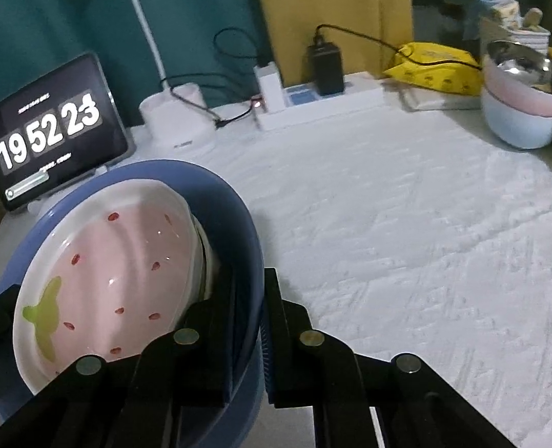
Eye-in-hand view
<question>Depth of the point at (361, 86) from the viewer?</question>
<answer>It's roughly 41.4 cm from the lens.</answer>
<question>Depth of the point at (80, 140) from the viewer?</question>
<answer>It's roughly 39.5 cm from the lens.</answer>
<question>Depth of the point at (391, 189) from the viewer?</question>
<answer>It's roughly 31.2 cm from the lens.</answer>
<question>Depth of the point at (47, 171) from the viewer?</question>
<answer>It's roughly 38.7 cm from the lens.</answer>
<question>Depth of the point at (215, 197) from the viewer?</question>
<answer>It's roughly 14.1 cm from the lens.</answer>
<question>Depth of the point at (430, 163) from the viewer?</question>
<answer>It's roughly 32.4 cm from the lens.</answer>
